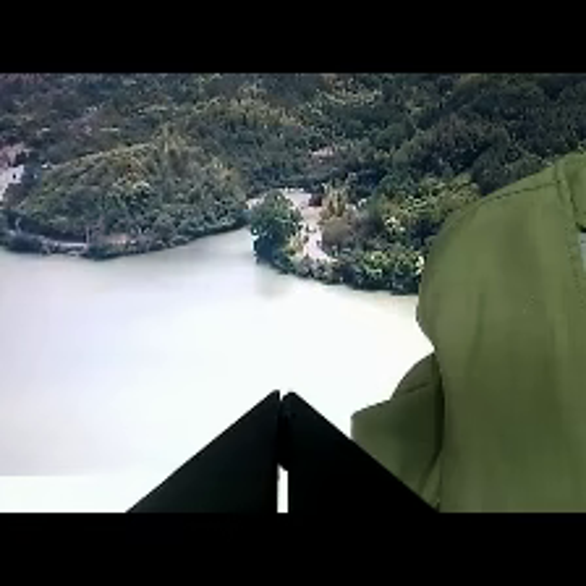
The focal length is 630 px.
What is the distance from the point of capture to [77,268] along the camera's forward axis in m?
0.282

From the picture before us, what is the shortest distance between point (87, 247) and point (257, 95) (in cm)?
11.9

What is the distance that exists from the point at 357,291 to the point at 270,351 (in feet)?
0.152

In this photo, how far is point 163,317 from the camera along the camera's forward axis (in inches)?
10.45

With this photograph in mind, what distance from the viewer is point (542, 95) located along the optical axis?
317 mm

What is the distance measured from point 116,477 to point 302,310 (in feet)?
0.323

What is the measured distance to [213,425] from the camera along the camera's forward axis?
236 mm

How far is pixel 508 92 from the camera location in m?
0.318

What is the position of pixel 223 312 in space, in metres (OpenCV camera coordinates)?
(-0.021, 0.004, 0.265)

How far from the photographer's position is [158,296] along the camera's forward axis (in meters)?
0.271

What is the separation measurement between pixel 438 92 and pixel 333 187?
0.079 metres

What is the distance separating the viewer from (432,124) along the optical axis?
0.312m

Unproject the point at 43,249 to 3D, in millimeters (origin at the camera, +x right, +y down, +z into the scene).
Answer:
(-105, -24, 286)

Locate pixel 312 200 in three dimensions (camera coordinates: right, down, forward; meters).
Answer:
(0.019, -0.049, 0.296)

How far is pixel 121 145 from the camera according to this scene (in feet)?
1.022

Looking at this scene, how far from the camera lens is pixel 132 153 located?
307mm

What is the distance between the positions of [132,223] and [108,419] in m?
0.096

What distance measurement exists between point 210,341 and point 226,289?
2.7cm
